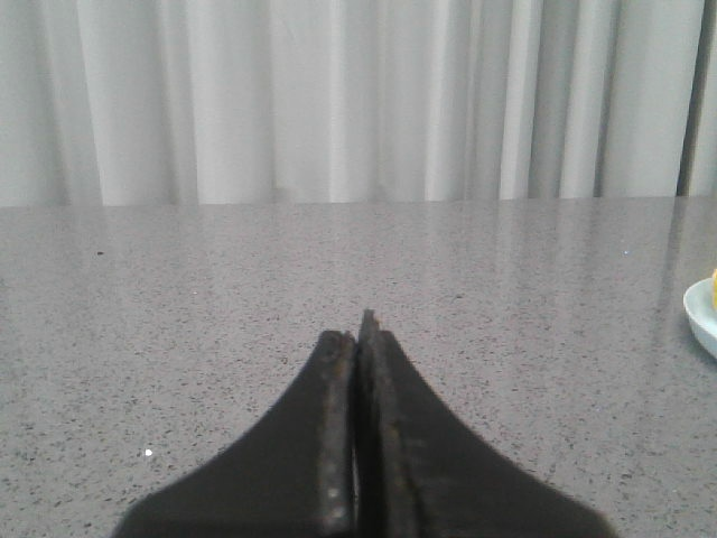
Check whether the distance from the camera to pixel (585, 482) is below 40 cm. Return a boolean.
true
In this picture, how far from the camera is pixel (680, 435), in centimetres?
Looks like 26.7 cm.
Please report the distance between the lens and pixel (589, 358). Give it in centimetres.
Close to 33.9 cm.
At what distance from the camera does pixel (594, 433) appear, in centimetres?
Pixel (594, 433) sits about 27.1 cm away.
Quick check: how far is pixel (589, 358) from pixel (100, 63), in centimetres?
They're about 66.0 cm apart.
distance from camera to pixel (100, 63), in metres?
Somewhere near 0.698 m.
